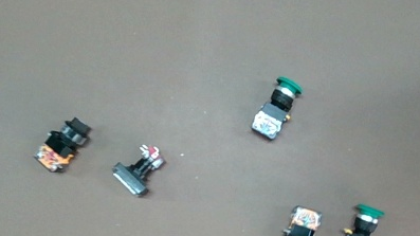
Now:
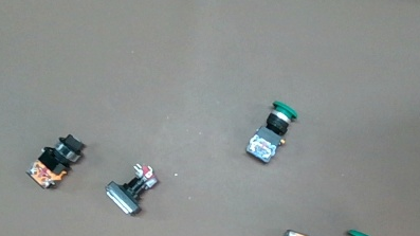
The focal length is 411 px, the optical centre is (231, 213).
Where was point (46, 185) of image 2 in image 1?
[53, 169]
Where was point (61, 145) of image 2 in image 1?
[68, 128]
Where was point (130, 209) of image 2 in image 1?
[138, 189]
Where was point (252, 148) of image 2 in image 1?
[257, 125]
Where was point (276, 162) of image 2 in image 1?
[282, 138]
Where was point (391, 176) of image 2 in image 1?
[399, 149]
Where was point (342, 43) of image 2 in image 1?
[345, 16]
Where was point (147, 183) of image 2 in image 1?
[154, 164]
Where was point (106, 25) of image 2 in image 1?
[107, 7]
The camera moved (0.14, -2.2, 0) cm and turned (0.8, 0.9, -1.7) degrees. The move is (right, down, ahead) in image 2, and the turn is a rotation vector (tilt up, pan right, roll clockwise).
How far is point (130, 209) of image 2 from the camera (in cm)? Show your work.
Match in image 1: (138, 189)
Lens distortion: small
With the camera's turn undone = (138, 189) rotated by (-0.8, -0.9, 1.7) degrees = (132, 192)
Parallax in y = 192 - 209 = -17 px
Pixels from centre = 192 - 213 = -21 px
Depth = (focal length * move down - pixels from centre * move ahead) / parallax = (411 * (-2.2) - (-21) * 0) / (-17) = (-904.2 - 0) / (-17) = -904.2 / (-17) = 53.2 cm
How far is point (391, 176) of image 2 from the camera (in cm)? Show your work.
Match in image 1: (399, 149)
Lens distortion: small
With the camera's turn undone = (399, 149) rotated by (-0.8, -0.9, 1.7) degrees = (393, 160)
Parallax in y = 160 - 176 = -16 px
Pixels from centre = 160 - 213 = -53 px
Depth = (focal length * move down - pixels from centre * move ahead) / parallax = (411 * (-2.2) - (-53) * 0) / (-16) = (-904.2 - 0) / (-16) = -904.2 / (-16) = 56.5 cm
